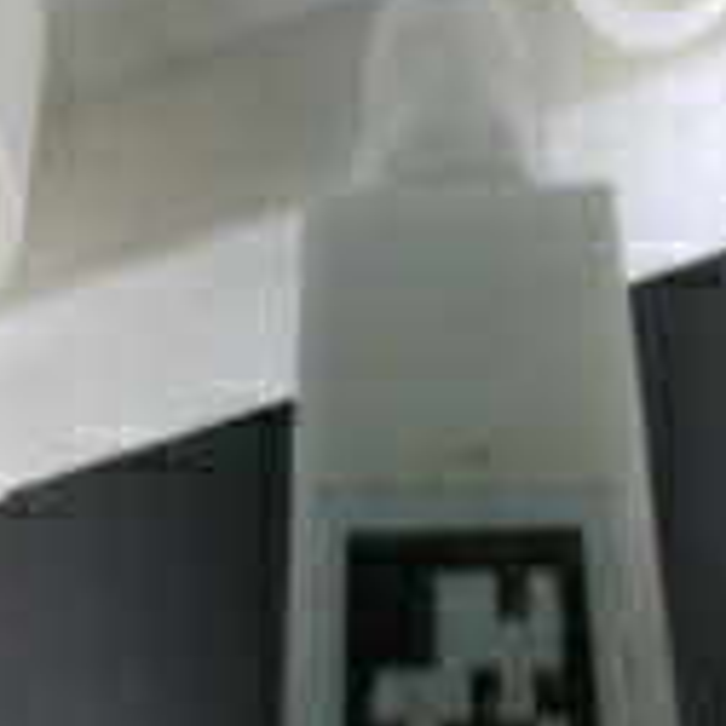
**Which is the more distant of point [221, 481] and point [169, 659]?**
point [169, 659]

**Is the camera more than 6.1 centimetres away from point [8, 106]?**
yes

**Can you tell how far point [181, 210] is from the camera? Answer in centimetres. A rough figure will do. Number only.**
15

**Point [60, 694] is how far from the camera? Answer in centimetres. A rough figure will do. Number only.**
27

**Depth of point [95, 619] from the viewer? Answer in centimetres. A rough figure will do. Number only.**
25

